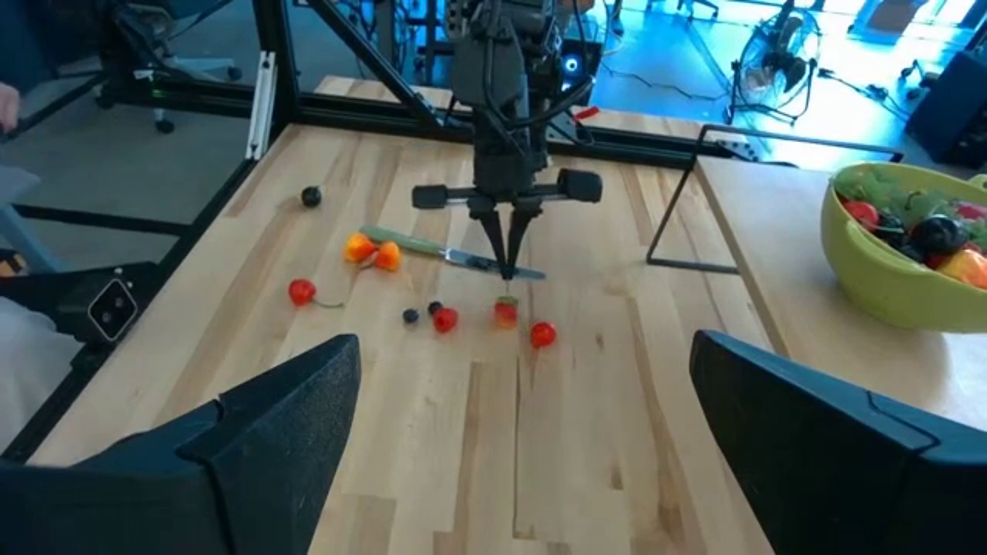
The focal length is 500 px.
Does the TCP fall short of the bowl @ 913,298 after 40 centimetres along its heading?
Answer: no
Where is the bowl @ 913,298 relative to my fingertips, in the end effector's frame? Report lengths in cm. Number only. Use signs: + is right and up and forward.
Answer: (+24, -6, +18)
